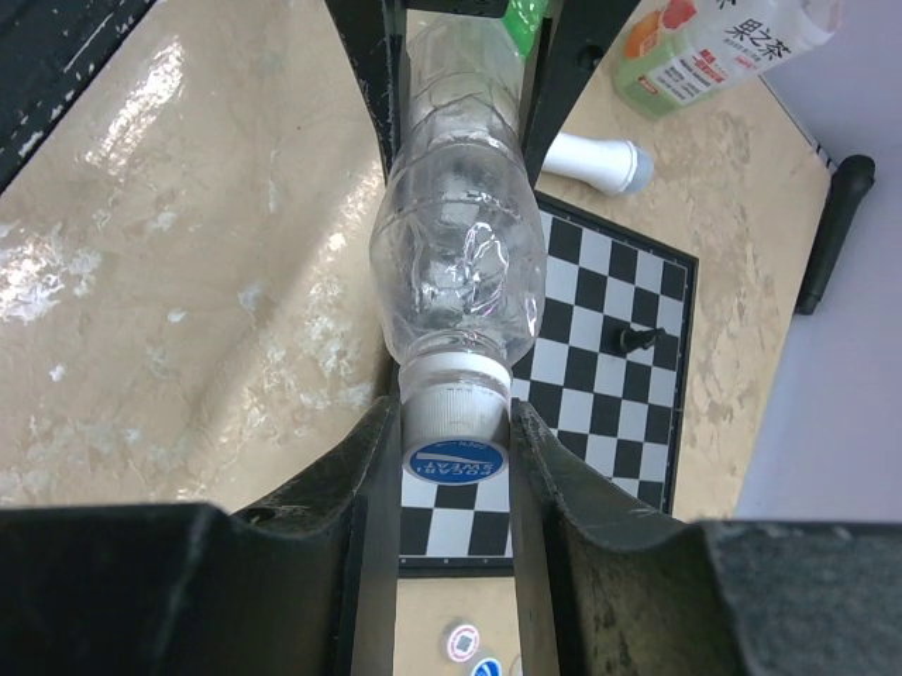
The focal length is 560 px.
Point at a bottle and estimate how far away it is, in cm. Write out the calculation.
Location: (455, 245)
Edges: (371, 260), (541, 239)
Size in pixels = sqrt((541 - 371)^2 + (260 - 239)^2) = 171 px
Real size ≈ 5.3 cm
Depth = focal length * real size / size in pixels = 560 * 5.3 / 171 = 17.4 cm
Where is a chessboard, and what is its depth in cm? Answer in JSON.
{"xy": [612, 407], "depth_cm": 50.2}
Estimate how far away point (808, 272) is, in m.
0.72
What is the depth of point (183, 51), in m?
0.35
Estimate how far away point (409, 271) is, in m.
0.16
